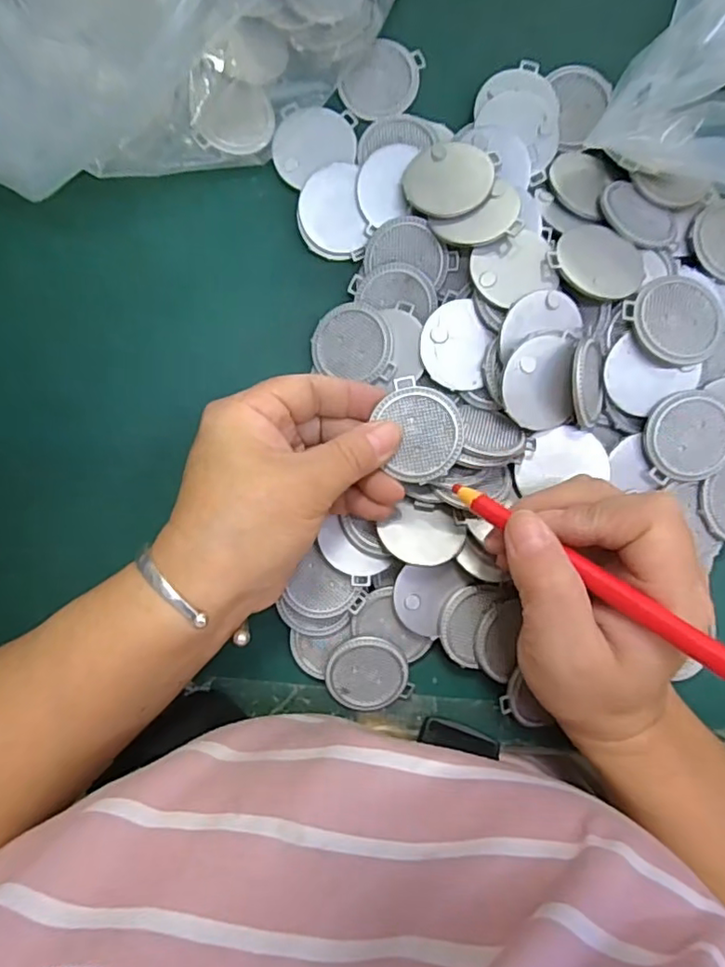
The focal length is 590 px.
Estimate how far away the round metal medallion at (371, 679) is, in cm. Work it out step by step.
Opposite edges: (324, 675), (408, 675)
Real size: about 4.1 cm
Size in pixels = 408 - 324 = 84 px
Depth = focal length * real size / size in pixels = 590 * 4.1 / 84 = 28.8 cm
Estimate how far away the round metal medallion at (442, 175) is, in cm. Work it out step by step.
Opposite edges: (401, 179), (495, 179)
Real size: about 4.4 cm
Size in pixels = 495 - 401 = 94 px
Depth = focal length * real size / size in pixels = 590 * 4.4 / 94 = 27.6 cm
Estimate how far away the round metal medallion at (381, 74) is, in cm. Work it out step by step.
Opposite edges: (418, 51), (355, 118)
Real size: about 4.6 cm
Size in pixels = sqrt((418 - 355)^2 + (118 - 51)^2) = 92 px
Depth = focal length * real size / size in pixels = 590 * 4.6 / 92 = 29.5 cm
